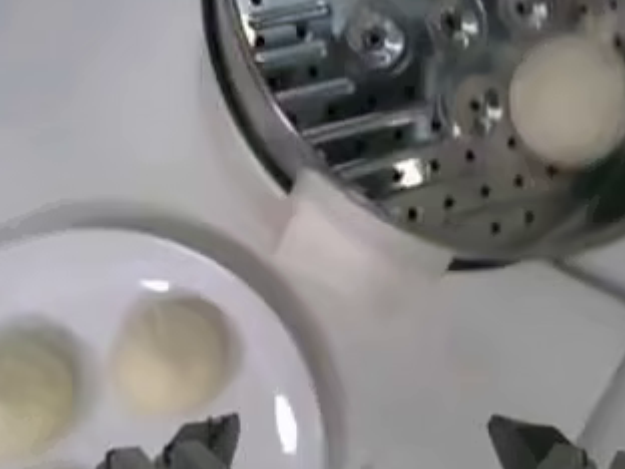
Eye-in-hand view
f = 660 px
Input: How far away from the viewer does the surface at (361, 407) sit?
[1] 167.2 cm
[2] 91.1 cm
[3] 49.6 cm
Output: [3] 49.6 cm
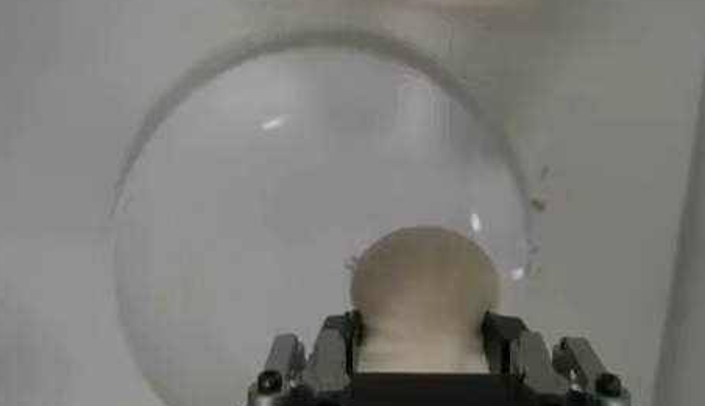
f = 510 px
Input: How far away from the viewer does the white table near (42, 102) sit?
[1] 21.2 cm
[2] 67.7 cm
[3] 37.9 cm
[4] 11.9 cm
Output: [3] 37.9 cm
